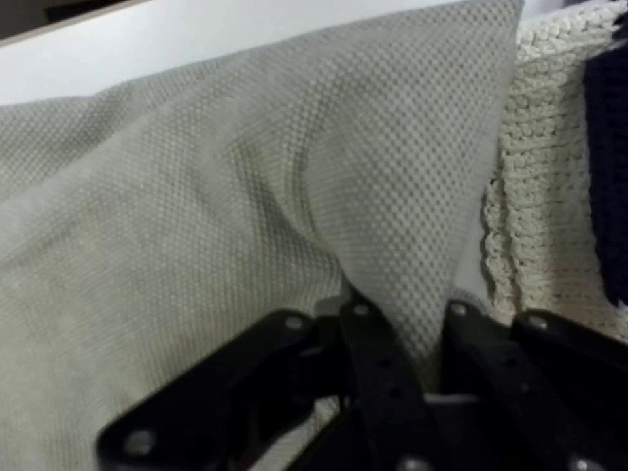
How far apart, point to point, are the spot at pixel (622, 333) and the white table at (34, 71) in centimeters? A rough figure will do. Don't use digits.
thirty-one centimetres

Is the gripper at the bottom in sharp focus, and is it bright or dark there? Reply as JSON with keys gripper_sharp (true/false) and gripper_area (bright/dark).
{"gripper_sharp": false, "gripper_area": "dark"}

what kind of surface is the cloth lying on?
It's lying on a plain white surface, like a tabletop.

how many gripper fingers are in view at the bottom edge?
two fingers

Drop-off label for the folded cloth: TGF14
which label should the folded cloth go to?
The folded cloth should go to TGF14.

